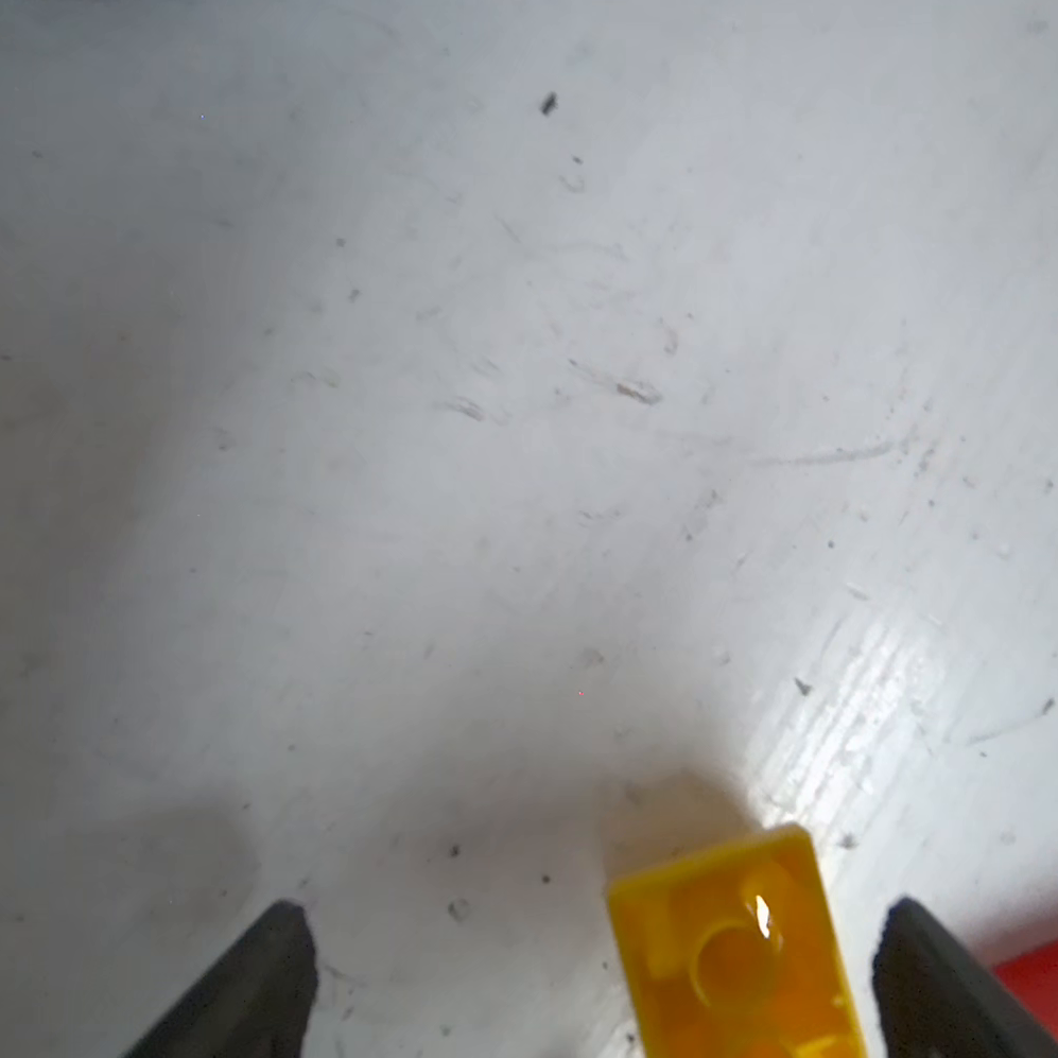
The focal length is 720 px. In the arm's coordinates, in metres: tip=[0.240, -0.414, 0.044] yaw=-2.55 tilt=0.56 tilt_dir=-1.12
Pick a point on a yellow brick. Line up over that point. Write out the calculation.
Yellow brick: at (753, 1017)
Going straight down, the gripper lands at: (573, 848)
Offset right in the picture ≈ 0.026 m
Offset up in the picture ≈ -0.017 m
Picture right, in the arm's axes = (cos(yaw), sin(yaw)) = (cos(-2.55), sin(-2.55)) = (-0.830, -0.558)
Picture up, in the arm's axes = (-sin(yaw), cos(yaw)) = (0.558, -0.830)
Move = offset right × picture right + offset up × picture up = 0.026 × (-0.830, -0.558) + (-0.017) × (0.558, -0.830) = (-0.031, 0.000) m
Goal = tip + move = (0.240, -0.414) + (-0.031, 0.000) = (0.209, -0.414) m
Distance to move = √((-0.031)² + 0.000²) = 0.031 m
Already lined up (within 0.02 m)? 0.031 ≥ 0.02, so no
